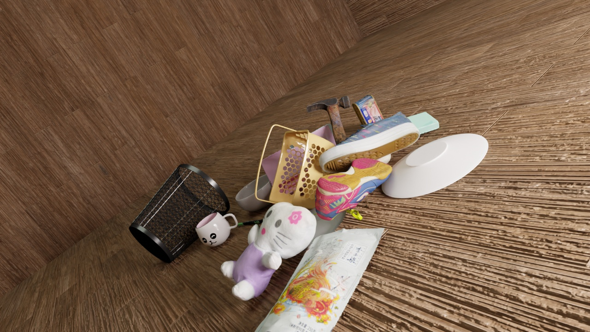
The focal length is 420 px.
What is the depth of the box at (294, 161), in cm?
115.4
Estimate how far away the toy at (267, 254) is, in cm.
81.9
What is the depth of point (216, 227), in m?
1.136
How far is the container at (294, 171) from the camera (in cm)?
101.0
